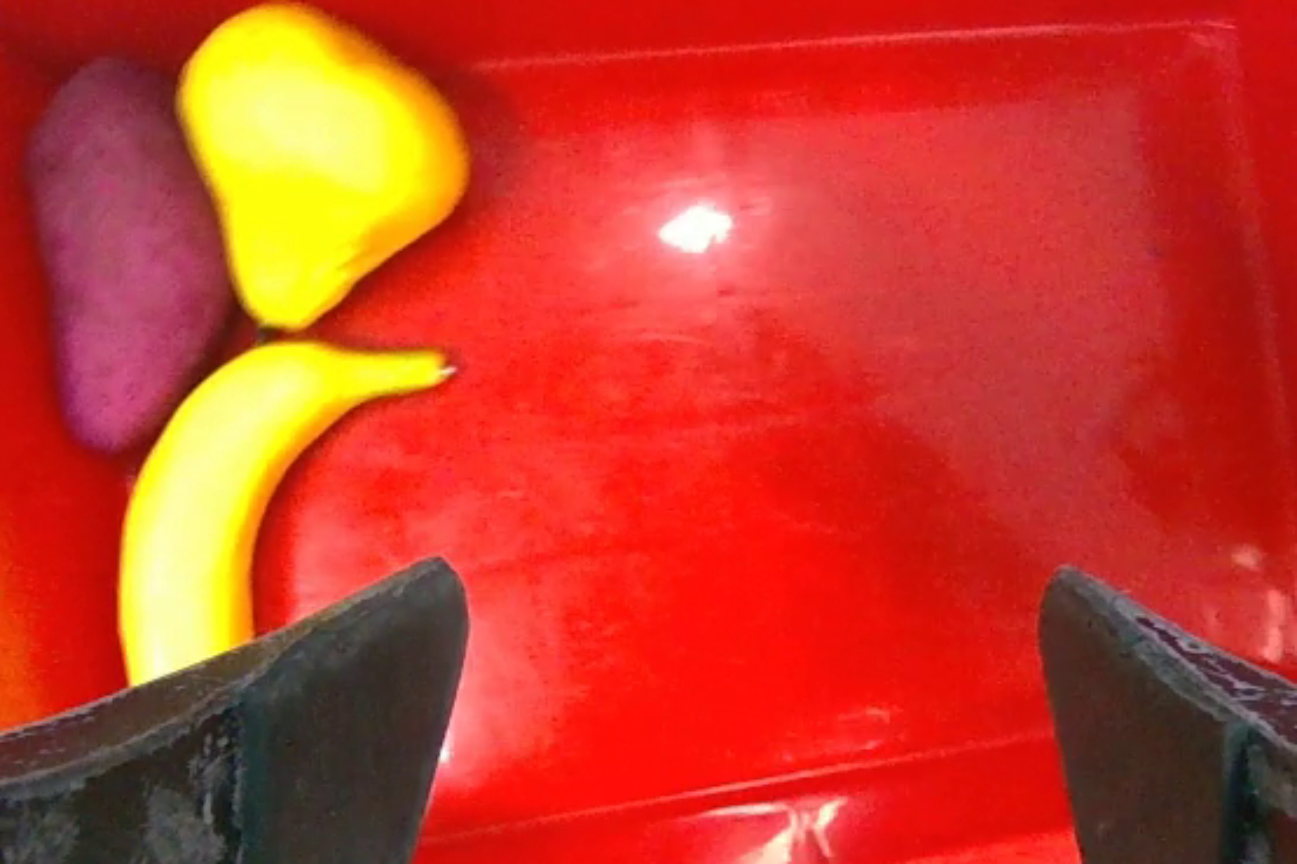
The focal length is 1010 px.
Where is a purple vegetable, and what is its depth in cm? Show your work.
Pixel: (129, 249)
Edges: (103, 60), (161, 420)
Span in the image = sqrt((161 - 103)^2 + (420 - 60)^2) = 365 px
Physical span ≈ 10.6 cm
Distance = focal length * physical span / span in the image = 1010 * 10.6 / 365 = 29.3 cm
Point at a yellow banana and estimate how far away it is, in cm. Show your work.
Pixel: (223, 520)
Edges: (122, 644), (344, 351)
Span in the image = sqrt((344 - 122)^2 + (644 - 351)^2) = 368 px
Physical span ≈ 10.5 cm
Distance = focal length * physical span / span in the image = 1010 * 10.5 / 368 = 28.8 cm
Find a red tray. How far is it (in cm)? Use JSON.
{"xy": [853, 434], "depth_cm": 35.5}
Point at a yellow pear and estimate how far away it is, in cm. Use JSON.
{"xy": [317, 155], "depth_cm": 27.2}
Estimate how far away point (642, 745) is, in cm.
34.1
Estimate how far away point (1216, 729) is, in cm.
8.8
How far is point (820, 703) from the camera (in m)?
0.35
